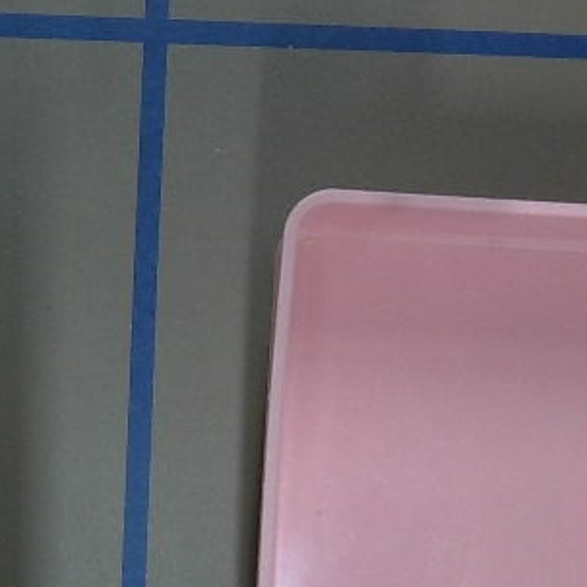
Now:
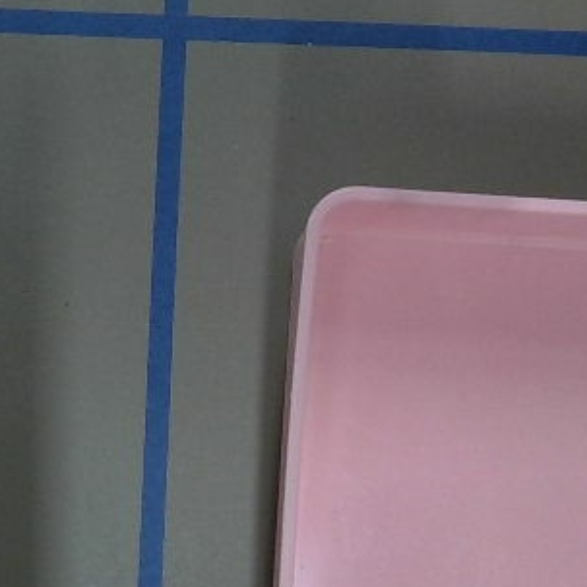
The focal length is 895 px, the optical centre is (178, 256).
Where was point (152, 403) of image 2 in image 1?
[134, 406]
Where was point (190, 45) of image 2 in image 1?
[171, 48]
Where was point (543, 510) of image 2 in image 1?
[524, 511]
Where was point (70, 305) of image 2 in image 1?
[53, 308]
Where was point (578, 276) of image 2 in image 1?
[558, 277]
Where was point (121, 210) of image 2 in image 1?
[103, 213]
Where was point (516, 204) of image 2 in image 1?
[492, 206]
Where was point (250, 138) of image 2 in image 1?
[232, 141]
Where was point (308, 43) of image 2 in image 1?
[290, 46]
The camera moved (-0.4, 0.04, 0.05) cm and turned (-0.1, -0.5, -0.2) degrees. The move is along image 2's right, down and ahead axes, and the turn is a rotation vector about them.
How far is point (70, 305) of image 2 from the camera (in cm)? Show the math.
In image 1: (53, 308)
Lens distortion: small
Without the rotation = (53, 308) rotated by (0.1, 0.5, 0.2) degrees = (61, 306)
Shift in x = 61 - 70 = -9 px, too small to triangulate
Depth by eye ≈ 37.3 cm
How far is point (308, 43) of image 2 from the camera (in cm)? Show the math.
In image 1: (290, 46)
Lens distortion: small
Without the rotation = (290, 46) rotated by (0.1, 0.5, 0.2) degrees = (299, 45)
Shift in x = 299 - 308 = -9 px, too small to triangulate
Depth by eye ≈ 37.1 cm
